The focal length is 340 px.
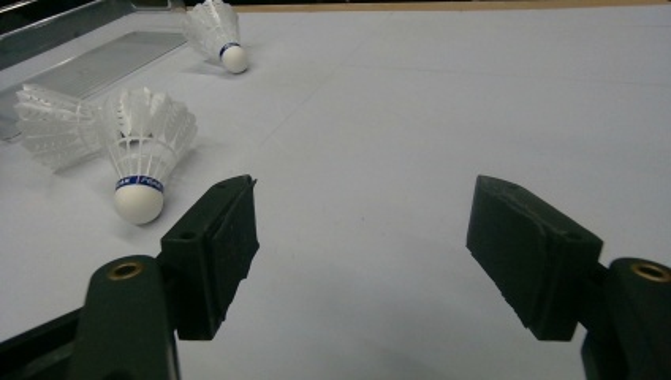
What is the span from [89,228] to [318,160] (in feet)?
0.484

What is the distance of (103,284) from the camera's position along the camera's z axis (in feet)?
0.209

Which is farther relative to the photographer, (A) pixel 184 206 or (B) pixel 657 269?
(A) pixel 184 206

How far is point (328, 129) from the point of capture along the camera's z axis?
25.1 cm

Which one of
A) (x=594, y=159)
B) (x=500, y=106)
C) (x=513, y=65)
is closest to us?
(x=594, y=159)

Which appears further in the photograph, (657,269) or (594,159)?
(594,159)

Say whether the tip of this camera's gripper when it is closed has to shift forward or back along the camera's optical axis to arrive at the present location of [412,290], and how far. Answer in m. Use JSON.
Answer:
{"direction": "forward", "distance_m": 0.037}

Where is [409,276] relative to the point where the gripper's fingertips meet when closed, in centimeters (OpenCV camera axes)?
(2.5, 3.0, 4.2)

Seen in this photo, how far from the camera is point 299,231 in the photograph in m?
0.183

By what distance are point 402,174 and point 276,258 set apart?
0.290 feet

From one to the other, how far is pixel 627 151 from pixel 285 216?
19.7cm

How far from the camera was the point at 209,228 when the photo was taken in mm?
73

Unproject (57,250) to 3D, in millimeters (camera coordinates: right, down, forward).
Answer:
(-161, 35, 198)

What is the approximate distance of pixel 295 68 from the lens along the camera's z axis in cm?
33.7

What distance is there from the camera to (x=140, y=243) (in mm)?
194

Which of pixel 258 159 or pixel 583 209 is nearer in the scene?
pixel 583 209

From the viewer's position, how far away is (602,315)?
0.065 metres

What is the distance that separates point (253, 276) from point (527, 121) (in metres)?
0.198

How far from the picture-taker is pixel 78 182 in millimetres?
247

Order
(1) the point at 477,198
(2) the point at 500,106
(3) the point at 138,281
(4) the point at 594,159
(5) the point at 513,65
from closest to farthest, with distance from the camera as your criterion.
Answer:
(3) the point at 138,281, (1) the point at 477,198, (4) the point at 594,159, (2) the point at 500,106, (5) the point at 513,65

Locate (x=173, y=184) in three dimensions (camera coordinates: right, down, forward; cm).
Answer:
(-10.8, -0.4, 22.9)

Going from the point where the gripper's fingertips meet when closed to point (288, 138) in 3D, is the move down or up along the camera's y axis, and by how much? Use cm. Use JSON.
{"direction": "up", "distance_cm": 4.6}

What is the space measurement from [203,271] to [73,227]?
0.196m

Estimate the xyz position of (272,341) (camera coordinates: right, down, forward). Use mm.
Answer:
(-25, 62, 141)

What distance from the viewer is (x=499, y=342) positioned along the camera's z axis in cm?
12.9

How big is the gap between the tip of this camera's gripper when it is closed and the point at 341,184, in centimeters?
9.4

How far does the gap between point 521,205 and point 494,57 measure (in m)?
0.266
